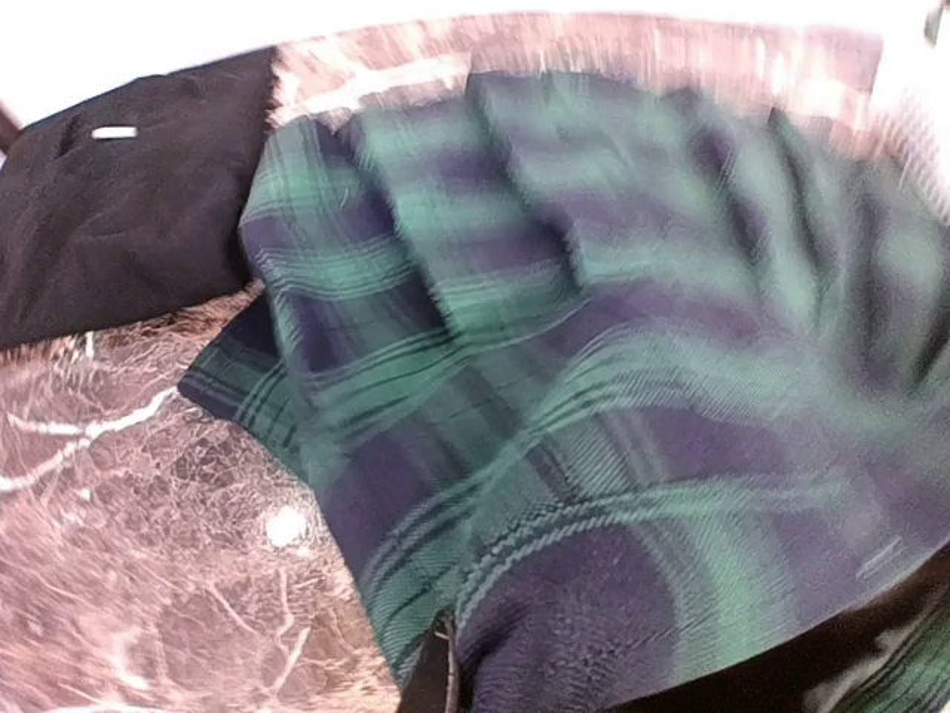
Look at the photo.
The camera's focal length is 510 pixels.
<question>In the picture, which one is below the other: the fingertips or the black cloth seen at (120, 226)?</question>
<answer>The fingertips appear below the black cloth seen at (120, 226) in the picture.</answer>
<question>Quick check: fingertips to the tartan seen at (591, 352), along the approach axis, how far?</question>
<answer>For the fingertips to be even with the tartan seen at (591, 352), the arm must advance 121 millimeters.</answer>
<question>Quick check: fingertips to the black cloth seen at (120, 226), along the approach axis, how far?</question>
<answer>For the fingertips to be even with the black cloth seen at (120, 226), the arm must advance 219 millimeters.</answer>
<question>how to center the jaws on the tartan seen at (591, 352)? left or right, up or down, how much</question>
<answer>The in-plane displacement between the gripper axis and the tartan seen at (591, 352) amounts to 48 millimeters to the right and 8 millimeters up.</answer>
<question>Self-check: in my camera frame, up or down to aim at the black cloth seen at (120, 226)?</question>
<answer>To face the black cloth seen at (120, 226) head-on, the arm should shift in its camera frame up.</answer>
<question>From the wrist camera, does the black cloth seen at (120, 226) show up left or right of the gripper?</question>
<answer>The black cloth seen at (120, 226) is positioned to the gripper's left.</answer>
